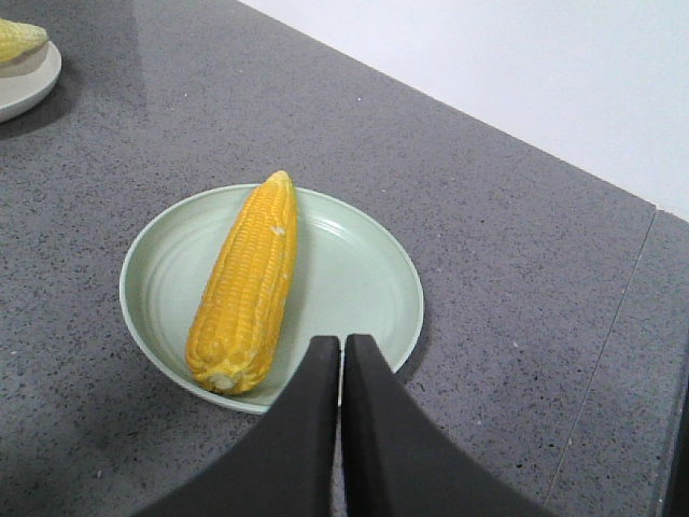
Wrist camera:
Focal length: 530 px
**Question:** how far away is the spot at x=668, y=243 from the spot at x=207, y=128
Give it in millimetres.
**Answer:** roughly 446 mm

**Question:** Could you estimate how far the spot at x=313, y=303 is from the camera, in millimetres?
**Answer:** roughly 360 mm

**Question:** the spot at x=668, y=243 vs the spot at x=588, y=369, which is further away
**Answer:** the spot at x=668, y=243

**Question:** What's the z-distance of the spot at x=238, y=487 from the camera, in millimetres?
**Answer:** roughly 63 mm

